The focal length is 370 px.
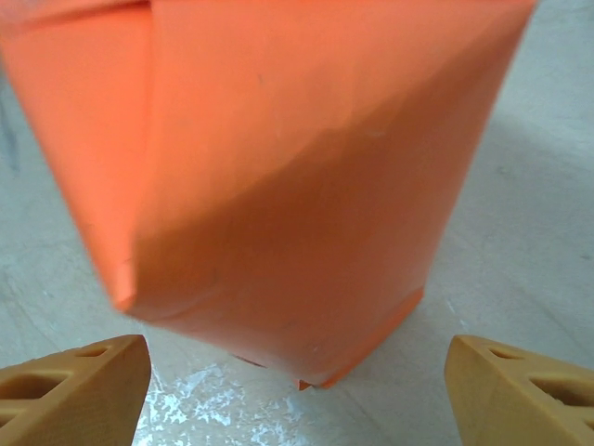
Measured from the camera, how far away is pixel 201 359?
187mm

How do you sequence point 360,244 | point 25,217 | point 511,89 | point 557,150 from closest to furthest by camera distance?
point 360,244
point 557,150
point 511,89
point 25,217

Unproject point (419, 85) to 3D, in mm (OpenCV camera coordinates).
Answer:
(16, -18, 47)

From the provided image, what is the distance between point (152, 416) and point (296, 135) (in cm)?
18.6

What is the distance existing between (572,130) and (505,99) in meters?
0.041

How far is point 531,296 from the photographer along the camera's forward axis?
170mm

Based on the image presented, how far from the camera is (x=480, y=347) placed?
0.082 metres

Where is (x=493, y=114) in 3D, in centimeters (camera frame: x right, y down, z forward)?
(12.1, -6.4, 22.1)

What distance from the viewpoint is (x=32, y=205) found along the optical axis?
264 millimetres

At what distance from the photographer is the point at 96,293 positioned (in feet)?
0.715

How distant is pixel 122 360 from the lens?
0.082 m

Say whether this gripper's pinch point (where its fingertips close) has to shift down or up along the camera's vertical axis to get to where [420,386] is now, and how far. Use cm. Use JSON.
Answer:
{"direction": "down", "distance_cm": 4.0}

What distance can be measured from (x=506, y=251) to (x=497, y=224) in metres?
0.015

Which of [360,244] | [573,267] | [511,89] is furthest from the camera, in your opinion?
[511,89]

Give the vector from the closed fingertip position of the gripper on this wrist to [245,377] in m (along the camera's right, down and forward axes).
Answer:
(-0.025, 0.043, 0.084)

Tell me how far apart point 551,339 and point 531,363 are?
0.109 meters

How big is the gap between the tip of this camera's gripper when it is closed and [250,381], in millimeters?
97

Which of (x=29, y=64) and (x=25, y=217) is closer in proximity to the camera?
(x=29, y=64)

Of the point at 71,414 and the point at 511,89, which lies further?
the point at 511,89

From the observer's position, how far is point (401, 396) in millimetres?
162

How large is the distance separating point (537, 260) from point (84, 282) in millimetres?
252

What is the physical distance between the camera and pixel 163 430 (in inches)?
6.86

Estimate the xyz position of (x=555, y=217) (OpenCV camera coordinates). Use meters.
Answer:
(0.133, -0.001, 0.184)

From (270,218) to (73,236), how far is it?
244 mm

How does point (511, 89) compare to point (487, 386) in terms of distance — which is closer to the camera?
point (487, 386)

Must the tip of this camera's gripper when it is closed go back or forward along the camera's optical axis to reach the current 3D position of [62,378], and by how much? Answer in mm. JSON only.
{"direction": "back", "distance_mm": 23}

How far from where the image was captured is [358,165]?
0.163 ft
